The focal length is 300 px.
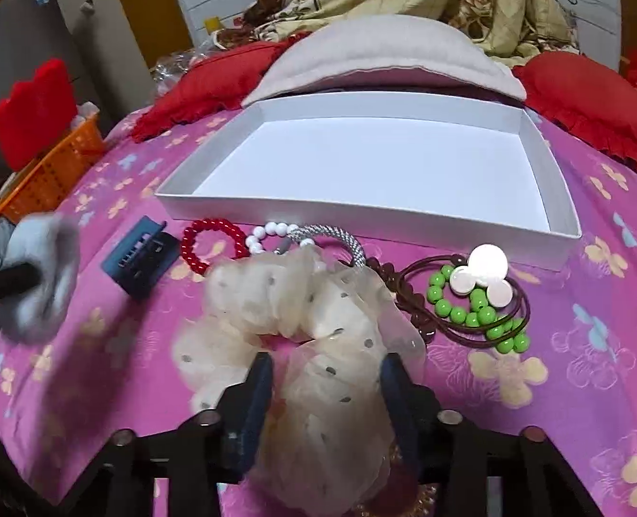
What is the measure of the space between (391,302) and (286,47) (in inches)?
20.31

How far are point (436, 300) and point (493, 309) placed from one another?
33 millimetres

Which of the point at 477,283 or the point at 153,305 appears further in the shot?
the point at 153,305

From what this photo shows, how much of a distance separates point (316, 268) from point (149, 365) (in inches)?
5.17

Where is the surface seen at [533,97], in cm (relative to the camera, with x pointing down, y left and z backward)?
(-24.7, -30.9, -29.9)

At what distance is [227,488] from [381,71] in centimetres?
46.3

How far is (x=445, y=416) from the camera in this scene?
0.233 ft

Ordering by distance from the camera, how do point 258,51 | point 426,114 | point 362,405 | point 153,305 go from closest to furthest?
point 362,405 → point 153,305 → point 426,114 → point 258,51

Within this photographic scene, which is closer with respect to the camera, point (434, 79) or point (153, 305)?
point (153, 305)

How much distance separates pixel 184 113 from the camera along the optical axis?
490 millimetres

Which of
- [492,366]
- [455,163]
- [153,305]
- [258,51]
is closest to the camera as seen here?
[492,366]

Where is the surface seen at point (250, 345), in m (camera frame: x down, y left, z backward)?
(0.042, 0.033, -0.135)

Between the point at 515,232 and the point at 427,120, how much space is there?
0.708ft

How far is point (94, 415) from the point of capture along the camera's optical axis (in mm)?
143

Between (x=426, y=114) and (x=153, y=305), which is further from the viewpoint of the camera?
(x=426, y=114)

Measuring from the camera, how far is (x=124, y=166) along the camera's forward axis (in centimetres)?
44.1

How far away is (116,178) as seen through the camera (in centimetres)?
41.4

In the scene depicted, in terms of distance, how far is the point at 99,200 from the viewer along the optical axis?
0.379 meters

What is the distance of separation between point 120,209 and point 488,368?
1.385 ft

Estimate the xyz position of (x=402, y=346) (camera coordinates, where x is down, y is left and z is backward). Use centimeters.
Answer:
(4.0, -3.9, -12.7)

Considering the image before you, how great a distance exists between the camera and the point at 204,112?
1.584ft

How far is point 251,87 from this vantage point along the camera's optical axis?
466 millimetres

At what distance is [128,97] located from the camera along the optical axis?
50.25 inches
